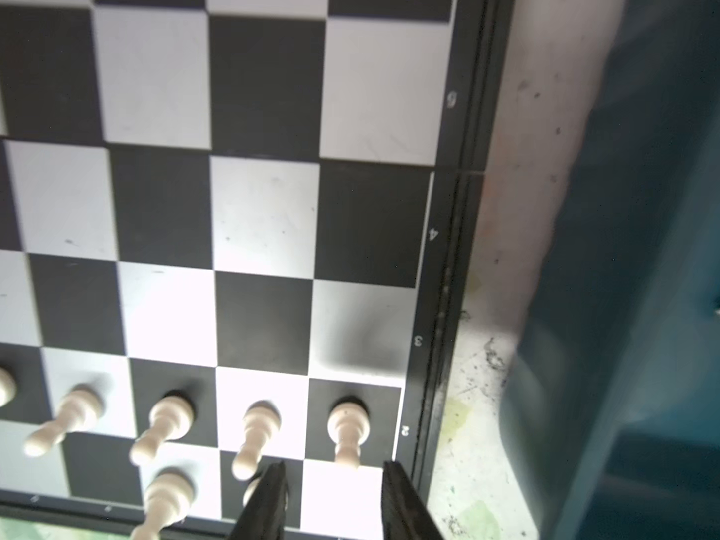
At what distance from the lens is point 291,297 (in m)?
0.12

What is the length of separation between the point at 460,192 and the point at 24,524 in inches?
11.00

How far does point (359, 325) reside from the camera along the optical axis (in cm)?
12.0

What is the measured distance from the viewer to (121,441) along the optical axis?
0.13 metres

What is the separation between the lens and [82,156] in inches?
4.22

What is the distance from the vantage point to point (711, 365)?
14.1 cm

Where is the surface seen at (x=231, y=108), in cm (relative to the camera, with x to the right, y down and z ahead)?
(-4.1, -4.7, 10.5)

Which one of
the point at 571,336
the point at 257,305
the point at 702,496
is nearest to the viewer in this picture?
the point at 571,336

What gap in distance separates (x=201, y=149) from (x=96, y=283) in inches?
2.45

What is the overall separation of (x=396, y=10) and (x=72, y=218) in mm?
124

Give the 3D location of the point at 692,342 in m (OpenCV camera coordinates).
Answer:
(0.127, 0.026, 0.139)

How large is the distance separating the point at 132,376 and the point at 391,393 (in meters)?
0.10

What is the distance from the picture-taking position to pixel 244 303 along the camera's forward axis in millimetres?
117

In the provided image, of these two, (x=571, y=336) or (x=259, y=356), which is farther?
(x=259, y=356)

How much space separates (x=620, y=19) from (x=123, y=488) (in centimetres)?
25.1

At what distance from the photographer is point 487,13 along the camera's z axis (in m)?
0.10

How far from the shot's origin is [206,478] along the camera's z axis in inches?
5.24

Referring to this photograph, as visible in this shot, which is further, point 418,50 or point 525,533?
point 525,533

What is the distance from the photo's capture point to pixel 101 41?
101 mm

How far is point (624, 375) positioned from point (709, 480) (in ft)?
0.45

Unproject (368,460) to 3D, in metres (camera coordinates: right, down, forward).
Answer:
(0.003, 0.072, 0.131)

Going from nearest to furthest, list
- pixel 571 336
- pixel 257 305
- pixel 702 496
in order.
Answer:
pixel 571 336
pixel 257 305
pixel 702 496

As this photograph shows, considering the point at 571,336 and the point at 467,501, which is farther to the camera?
the point at 467,501
